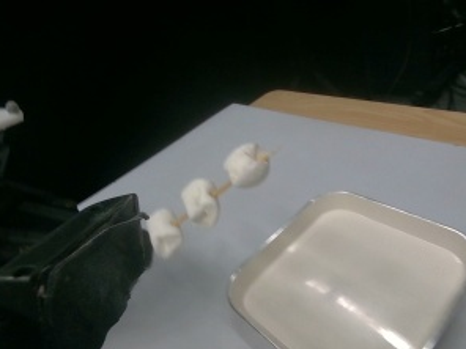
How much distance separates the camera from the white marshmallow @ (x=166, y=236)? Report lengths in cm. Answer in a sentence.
The distance from the camera to the white marshmallow @ (x=166, y=236) is 20.2 cm.

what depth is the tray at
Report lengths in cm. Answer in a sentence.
The tray appears at a camera distance of 26.2 cm.

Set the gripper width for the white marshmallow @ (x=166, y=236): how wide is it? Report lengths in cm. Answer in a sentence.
The width across the white marshmallow @ (x=166, y=236) works out to 1.8 cm.

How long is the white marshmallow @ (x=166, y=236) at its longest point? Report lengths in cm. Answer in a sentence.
In real life, the white marshmallow @ (x=166, y=236) is about 2.8 cm long.

